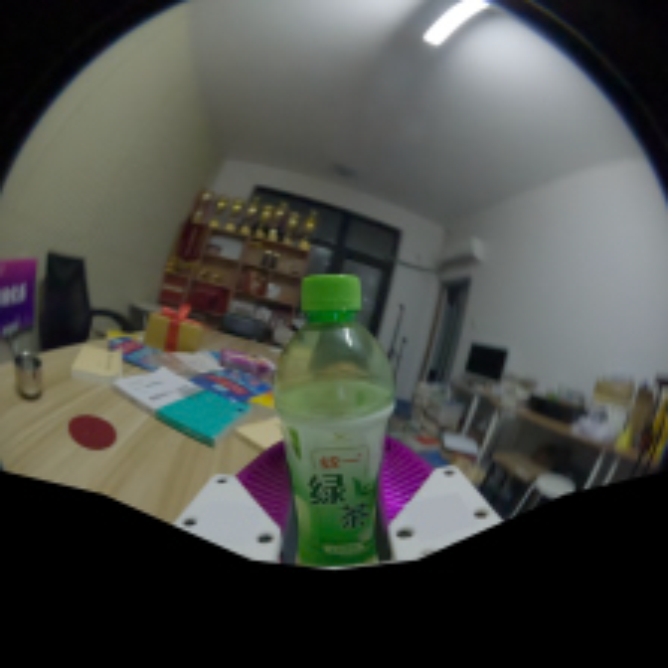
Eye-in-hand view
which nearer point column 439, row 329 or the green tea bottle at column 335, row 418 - the green tea bottle at column 335, row 418
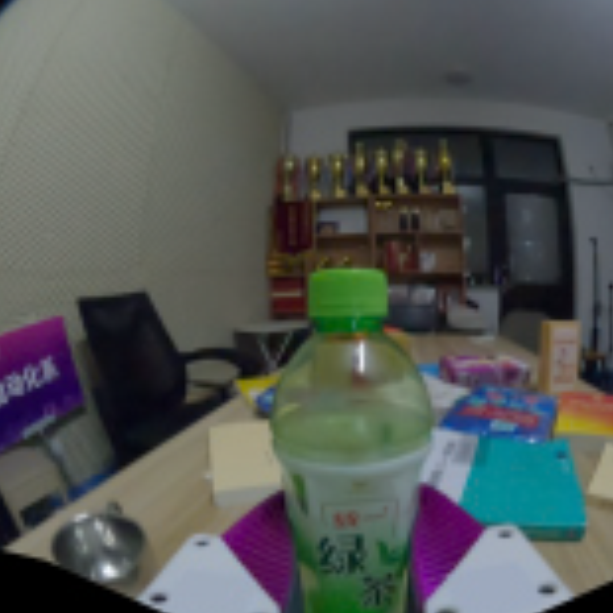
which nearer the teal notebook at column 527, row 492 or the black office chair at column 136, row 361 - the teal notebook
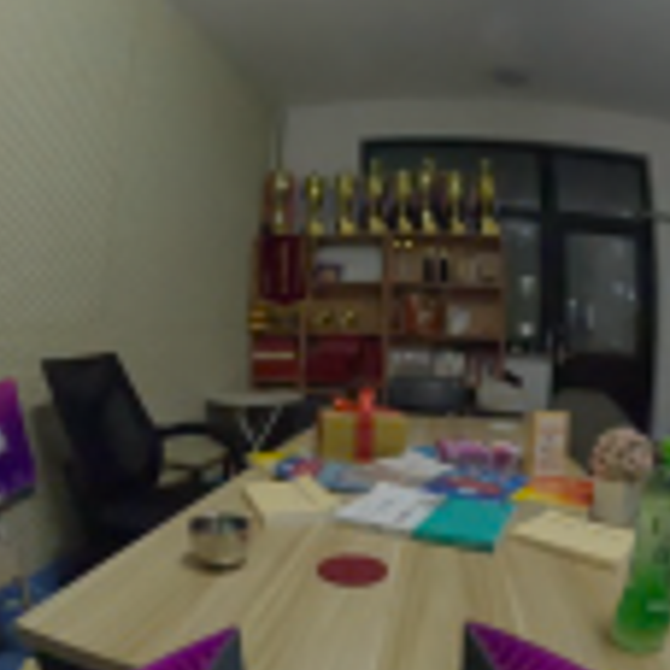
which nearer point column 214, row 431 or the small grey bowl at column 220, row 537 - the small grey bowl at column 220, row 537
